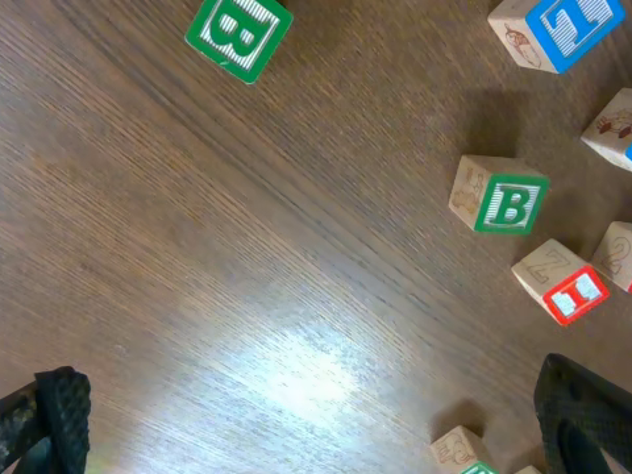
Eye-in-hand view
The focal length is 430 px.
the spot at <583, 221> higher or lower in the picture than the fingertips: higher
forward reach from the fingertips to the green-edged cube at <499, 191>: 11.6 cm
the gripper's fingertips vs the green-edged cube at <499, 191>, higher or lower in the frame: lower
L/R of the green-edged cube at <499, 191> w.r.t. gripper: right
